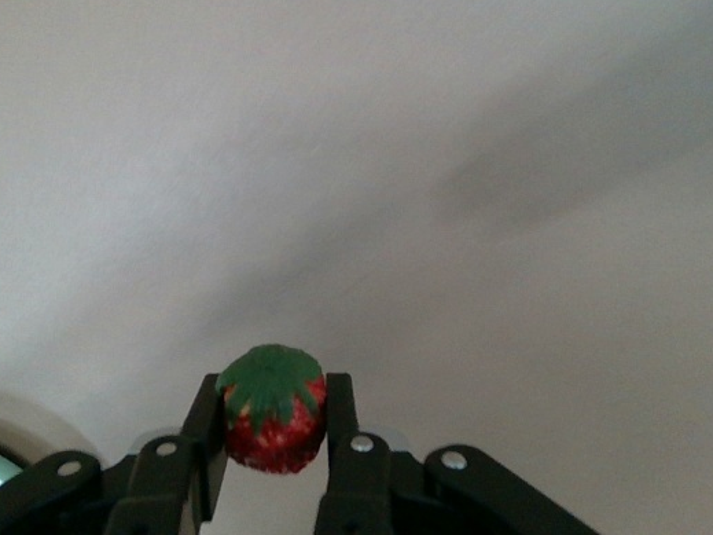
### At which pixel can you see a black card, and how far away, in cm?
I can't see the black card here.

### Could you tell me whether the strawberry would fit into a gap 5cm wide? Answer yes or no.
Yes.

